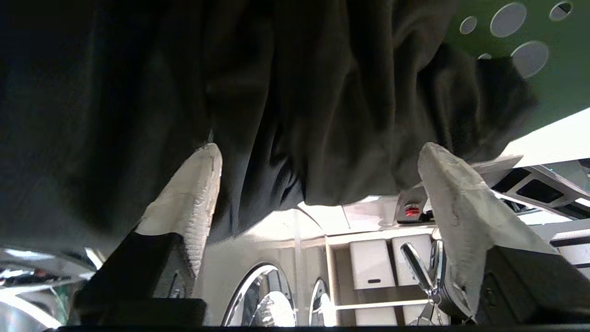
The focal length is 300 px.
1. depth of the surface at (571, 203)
~44.7 cm
